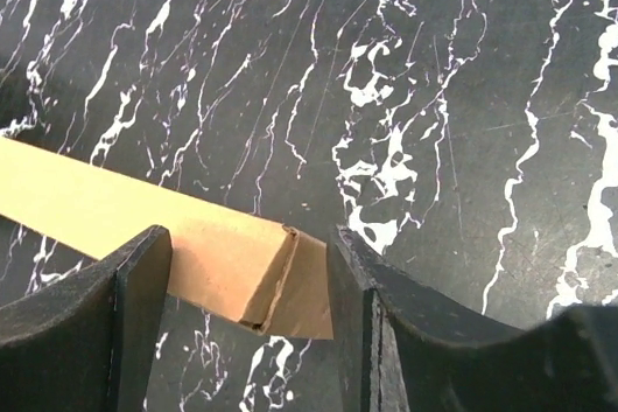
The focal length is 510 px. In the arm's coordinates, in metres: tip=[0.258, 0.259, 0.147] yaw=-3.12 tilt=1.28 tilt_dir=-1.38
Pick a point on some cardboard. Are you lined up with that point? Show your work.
Cardboard: at (247, 264)
Where the gripper would land if it went straight down: (244, 236)
Error right in the picture ≈ 0.003 m
Error up in the picture ≈ -0.009 m
Picture right, in the arm's axes = (cos(yaw), sin(yaw)) = (cos(-3.12), sin(-3.12)) = (-1.000, -0.022)
Picture up, in the arm's axes = (-sin(yaw), cos(yaw)) = (0.022, -1.000)
Move = error right × picture right + error up × picture up = 0.003 × (-1.000, -0.022) + (-0.009) × (0.022, -1.000) = (-0.003, 0.009) m
Target = tip + move = (0.258, 0.259) + (-0.003, 0.009) = (0.255, 0.268) m
Distance to move = √((-0.003)² + 0.009²) = 0.009 m
Lined up (within 0.02 m)? 0.009 < 0.02, so yes
